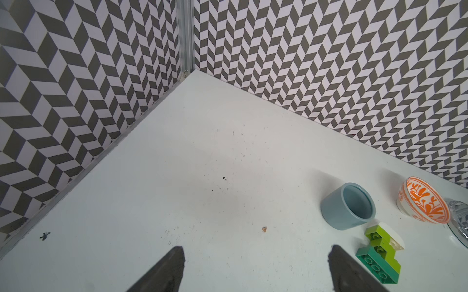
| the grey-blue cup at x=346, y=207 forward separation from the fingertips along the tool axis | 17.2 cm. |
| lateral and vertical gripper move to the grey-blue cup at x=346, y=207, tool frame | Right 18.4 cm, then down 12.9 cm. |
